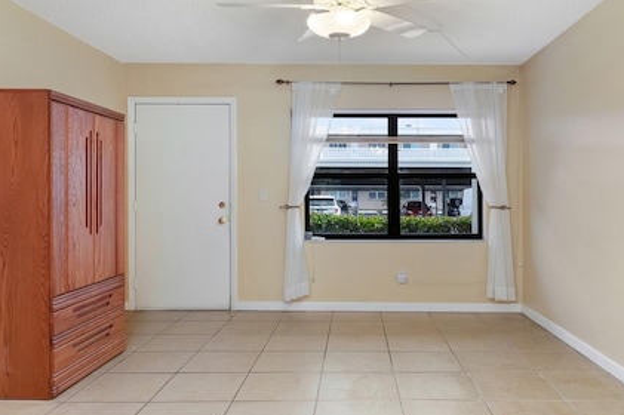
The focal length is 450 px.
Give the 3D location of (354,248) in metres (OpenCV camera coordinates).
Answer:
(0.44, 0.40, 4.41)

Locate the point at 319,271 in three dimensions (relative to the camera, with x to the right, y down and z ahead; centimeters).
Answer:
(9, 63, 446)

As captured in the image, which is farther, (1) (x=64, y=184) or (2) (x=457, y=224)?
(2) (x=457, y=224)

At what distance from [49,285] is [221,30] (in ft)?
7.01

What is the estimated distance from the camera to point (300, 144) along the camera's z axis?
4.33 meters

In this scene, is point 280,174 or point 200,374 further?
point 280,174

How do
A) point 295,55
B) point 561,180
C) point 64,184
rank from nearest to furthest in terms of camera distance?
point 64,184
point 561,180
point 295,55

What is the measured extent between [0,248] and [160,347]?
4.33ft

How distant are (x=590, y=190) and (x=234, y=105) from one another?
10.6 feet

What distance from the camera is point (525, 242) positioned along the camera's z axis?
410 centimetres

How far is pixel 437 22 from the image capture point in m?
3.20

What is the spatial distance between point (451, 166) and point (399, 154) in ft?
1.77

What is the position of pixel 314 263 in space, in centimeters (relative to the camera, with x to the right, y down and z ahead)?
(5, 55, 446)

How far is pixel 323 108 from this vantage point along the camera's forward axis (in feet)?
14.2

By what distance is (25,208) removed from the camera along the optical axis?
271 centimetres

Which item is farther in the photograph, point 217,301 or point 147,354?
point 217,301

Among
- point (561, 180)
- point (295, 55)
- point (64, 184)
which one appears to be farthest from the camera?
point (295, 55)

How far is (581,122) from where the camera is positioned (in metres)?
2.99

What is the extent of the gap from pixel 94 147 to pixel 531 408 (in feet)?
10.1

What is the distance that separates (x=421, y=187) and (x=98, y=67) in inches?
125

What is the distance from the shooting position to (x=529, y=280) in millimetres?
4024

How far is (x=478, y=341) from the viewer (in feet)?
11.2

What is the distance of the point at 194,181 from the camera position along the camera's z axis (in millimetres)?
4542
